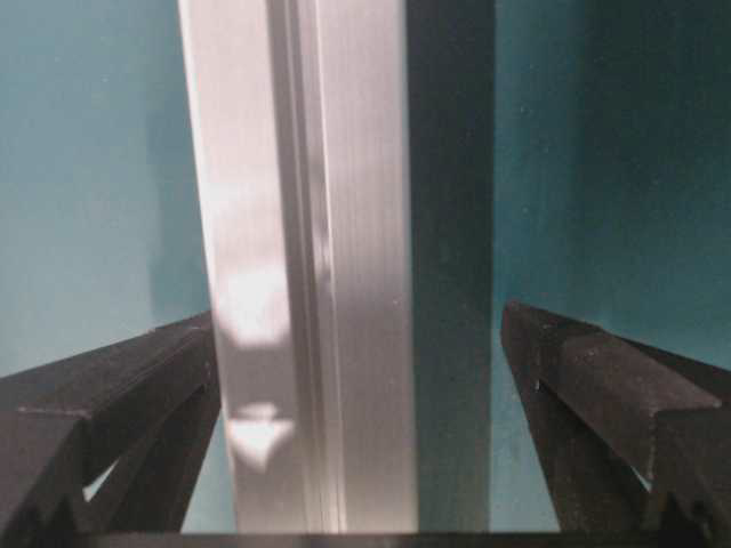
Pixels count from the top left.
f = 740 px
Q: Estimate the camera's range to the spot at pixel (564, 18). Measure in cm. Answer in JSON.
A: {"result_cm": 14.8}
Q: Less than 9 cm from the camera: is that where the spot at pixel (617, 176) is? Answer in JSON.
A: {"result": false}
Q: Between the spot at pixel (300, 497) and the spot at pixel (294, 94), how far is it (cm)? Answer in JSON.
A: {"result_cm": 5.4}
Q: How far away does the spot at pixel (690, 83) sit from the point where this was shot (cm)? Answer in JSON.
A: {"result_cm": 15.2}
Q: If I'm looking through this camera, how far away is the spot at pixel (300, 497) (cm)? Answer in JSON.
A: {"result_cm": 10.3}
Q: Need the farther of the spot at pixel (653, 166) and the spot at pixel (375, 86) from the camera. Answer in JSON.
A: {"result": "spot at pixel (653, 166)"}
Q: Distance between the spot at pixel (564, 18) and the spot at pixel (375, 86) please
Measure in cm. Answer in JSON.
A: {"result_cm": 8.0}
